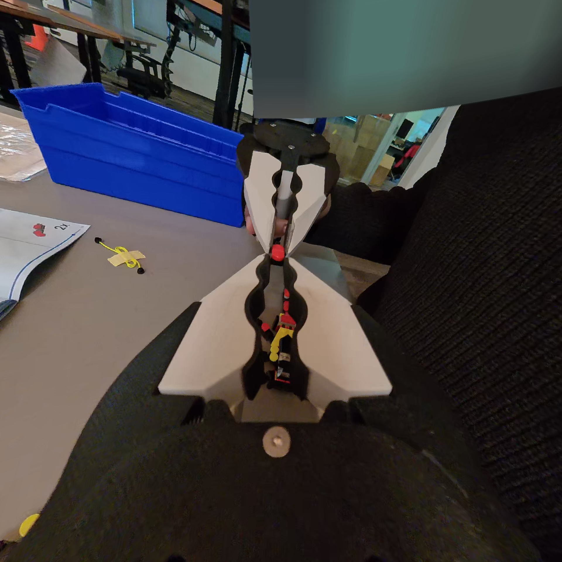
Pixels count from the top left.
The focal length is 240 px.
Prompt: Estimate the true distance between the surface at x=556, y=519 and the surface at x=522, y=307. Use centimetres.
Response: 9.5 centimetres.

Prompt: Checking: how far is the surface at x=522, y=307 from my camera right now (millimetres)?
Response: 132 millimetres.

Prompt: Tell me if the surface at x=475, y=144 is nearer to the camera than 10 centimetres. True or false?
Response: False.

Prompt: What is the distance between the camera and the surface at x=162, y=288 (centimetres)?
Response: 25.6 centimetres.

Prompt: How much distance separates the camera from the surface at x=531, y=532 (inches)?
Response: 4.4 inches.

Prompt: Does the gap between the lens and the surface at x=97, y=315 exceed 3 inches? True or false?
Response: True.

